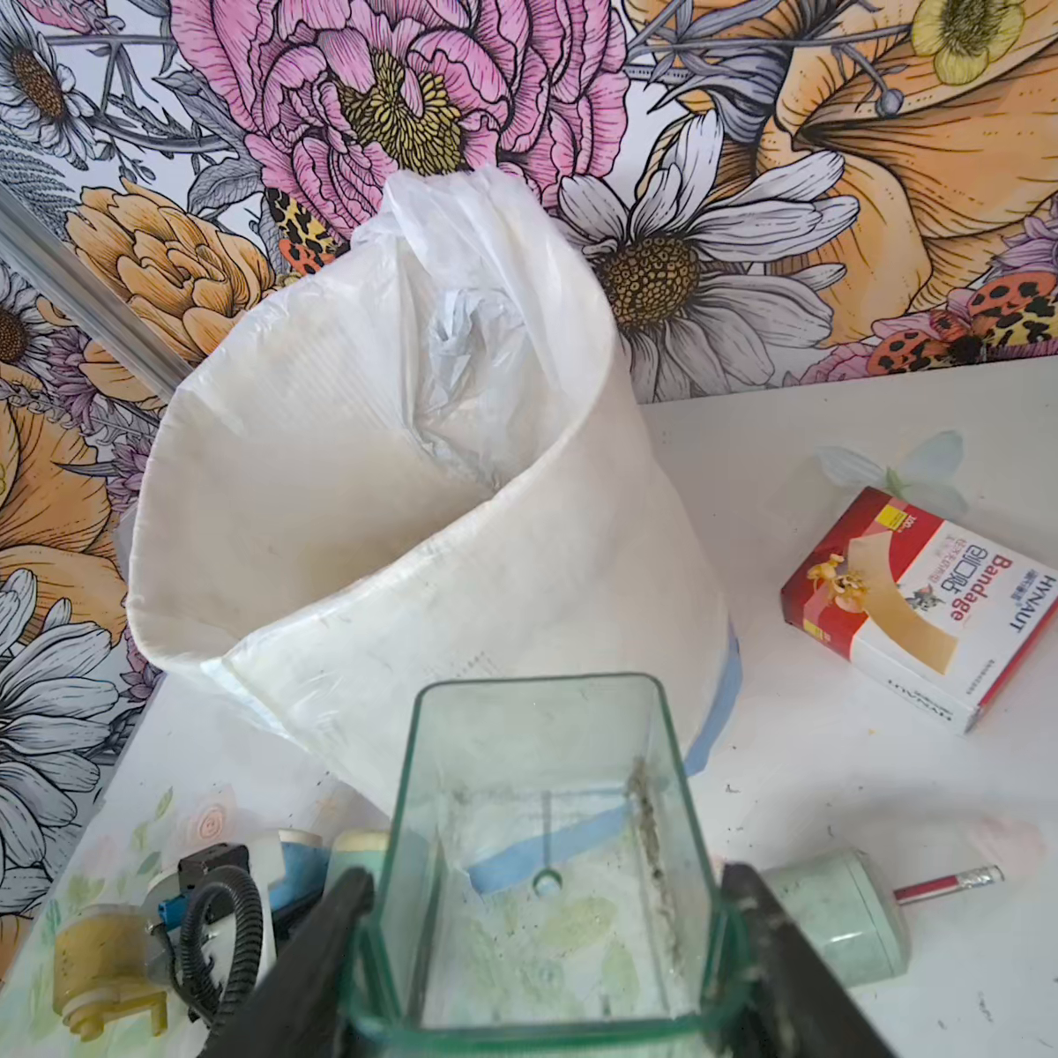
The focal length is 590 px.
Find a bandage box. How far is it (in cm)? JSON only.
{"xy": [916, 597], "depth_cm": 38.8}
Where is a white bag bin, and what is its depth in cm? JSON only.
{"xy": [411, 512], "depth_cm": 45.0}
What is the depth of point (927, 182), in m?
0.42
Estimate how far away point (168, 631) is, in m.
0.25
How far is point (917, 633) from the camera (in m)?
0.38
